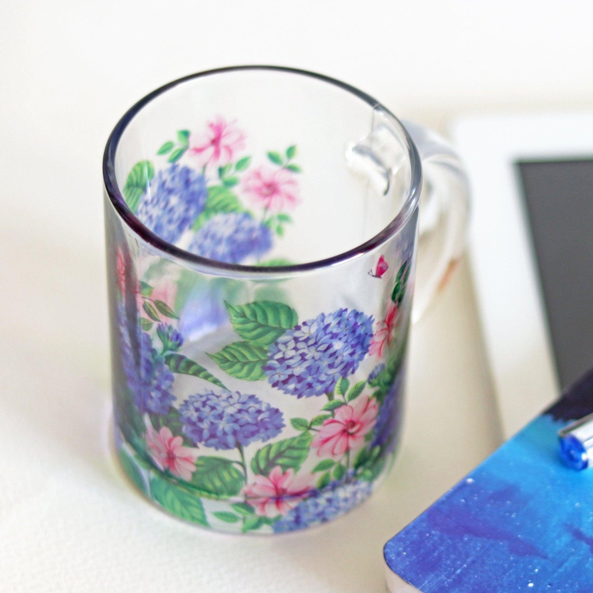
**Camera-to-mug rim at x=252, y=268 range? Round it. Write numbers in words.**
thirty-one centimetres

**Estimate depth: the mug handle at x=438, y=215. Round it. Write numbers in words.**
forty-one centimetres

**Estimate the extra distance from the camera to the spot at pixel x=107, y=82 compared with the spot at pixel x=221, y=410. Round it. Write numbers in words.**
sixteen centimetres

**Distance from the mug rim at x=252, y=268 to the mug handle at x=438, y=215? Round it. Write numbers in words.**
eleven centimetres

